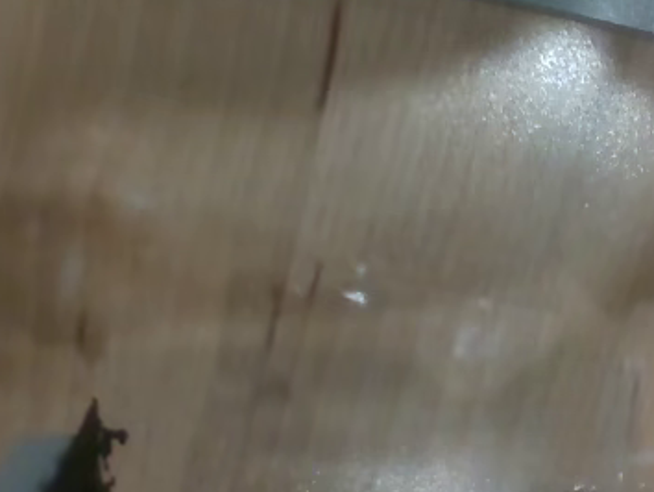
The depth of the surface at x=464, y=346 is 18.6 centimeters.
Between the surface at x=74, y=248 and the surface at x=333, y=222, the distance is 4.1 centimeters.
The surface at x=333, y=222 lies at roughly 18.2 centimeters from the camera.
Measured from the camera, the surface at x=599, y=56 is 17.8 centimeters away.
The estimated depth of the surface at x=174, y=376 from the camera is 18.7 centimeters.
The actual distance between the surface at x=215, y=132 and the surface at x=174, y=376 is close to 4.0 centimeters.
